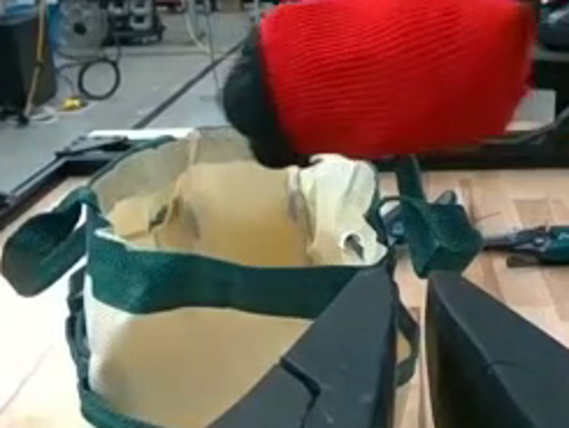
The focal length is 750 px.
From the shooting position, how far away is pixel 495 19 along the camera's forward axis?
0.735ft

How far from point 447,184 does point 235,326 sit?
0.44 meters

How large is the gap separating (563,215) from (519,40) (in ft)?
1.18

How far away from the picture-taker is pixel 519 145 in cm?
66.8

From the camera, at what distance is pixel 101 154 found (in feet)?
2.31

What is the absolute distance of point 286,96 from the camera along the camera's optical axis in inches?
9.79

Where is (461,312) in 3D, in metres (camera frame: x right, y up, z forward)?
(0.021, -0.012, 0.089)

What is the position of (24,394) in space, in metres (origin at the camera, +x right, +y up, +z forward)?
(-0.135, -0.093, 0.409)

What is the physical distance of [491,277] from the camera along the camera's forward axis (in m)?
0.47

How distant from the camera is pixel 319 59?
0.800 feet

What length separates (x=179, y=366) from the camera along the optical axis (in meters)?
0.23

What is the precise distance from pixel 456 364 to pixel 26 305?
446 mm

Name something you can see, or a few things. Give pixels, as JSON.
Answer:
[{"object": "loop handle", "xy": [84, 222]}]

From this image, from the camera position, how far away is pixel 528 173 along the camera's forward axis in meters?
0.65
